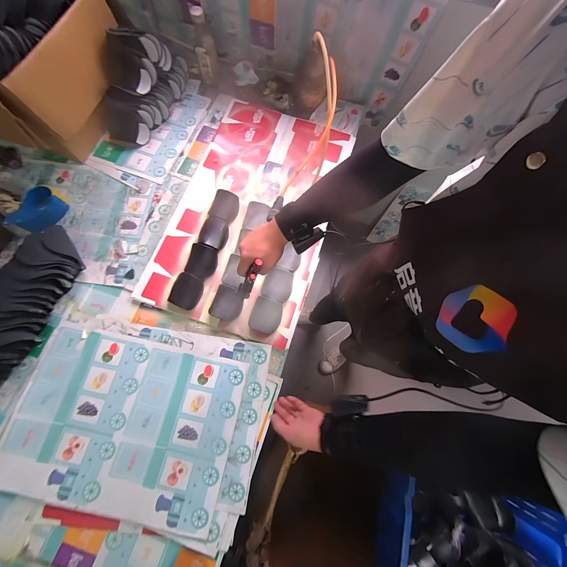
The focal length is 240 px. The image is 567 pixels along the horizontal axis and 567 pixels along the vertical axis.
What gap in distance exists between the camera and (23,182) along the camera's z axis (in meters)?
0.812

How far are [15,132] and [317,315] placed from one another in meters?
1.298

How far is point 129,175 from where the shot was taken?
82.1cm

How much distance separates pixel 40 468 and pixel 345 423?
0.749 m

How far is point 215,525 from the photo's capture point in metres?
0.568

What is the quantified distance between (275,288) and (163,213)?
44.8 centimetres

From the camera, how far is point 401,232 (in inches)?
14.29

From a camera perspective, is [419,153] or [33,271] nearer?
[419,153]

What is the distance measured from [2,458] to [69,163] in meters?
0.884

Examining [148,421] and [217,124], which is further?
[217,124]

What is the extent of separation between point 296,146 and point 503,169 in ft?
2.546

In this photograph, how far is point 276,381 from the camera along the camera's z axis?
25.73 inches

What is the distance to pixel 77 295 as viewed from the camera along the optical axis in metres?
0.710

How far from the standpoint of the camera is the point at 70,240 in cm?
75.3

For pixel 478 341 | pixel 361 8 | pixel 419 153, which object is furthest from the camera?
pixel 361 8

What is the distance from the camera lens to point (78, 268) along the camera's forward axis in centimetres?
70.6

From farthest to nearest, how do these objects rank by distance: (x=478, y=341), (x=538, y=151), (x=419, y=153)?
1. (x=419, y=153)
2. (x=478, y=341)
3. (x=538, y=151)

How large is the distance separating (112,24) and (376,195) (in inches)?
38.58

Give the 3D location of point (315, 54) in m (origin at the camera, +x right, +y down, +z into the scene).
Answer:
(0.098, -0.704, 0.741)

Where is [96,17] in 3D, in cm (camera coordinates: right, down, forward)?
(-54.0, -76.8, 69.8)

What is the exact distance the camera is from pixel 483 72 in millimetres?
199

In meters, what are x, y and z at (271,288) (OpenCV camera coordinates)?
(-0.033, 0.013, 0.676)

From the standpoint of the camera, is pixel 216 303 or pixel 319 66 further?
pixel 319 66
